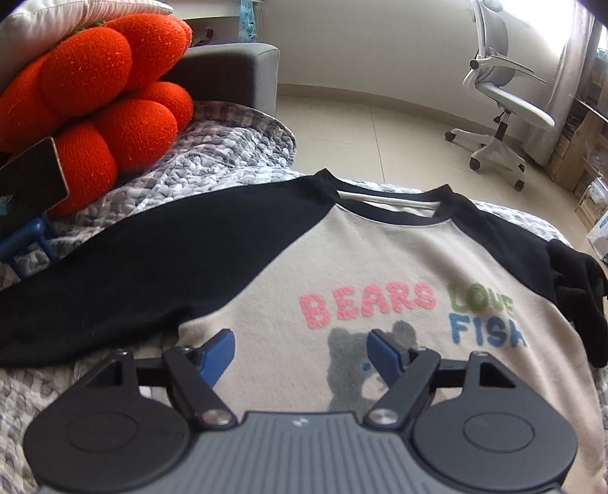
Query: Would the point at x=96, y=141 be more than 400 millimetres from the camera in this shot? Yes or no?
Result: No
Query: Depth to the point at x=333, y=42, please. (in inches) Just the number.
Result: 55.8
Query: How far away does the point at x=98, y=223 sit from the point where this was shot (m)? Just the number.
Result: 0.280
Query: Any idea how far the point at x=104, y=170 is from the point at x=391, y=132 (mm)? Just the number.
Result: 1520
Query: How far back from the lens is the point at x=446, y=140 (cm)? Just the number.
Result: 145.8
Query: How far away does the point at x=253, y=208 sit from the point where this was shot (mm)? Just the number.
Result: 256
